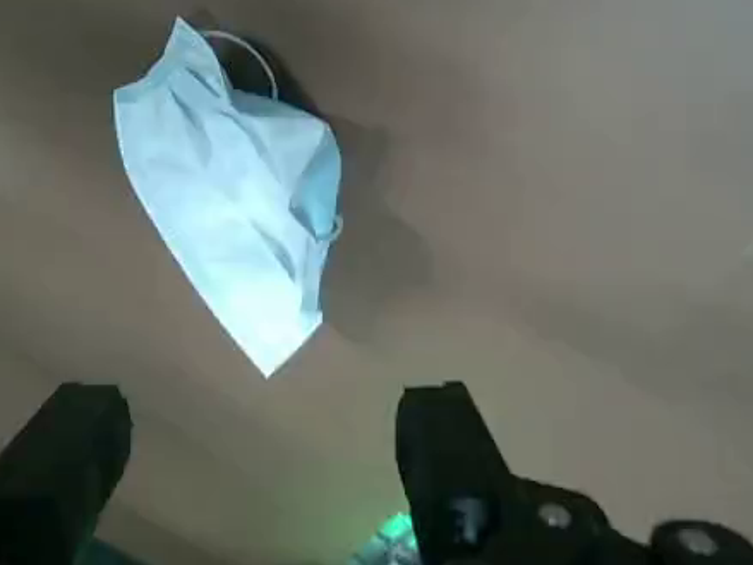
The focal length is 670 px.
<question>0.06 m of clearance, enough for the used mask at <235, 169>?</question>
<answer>No.</answer>
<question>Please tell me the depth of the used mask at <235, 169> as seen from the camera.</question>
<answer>I'd say 30.9 cm.</answer>
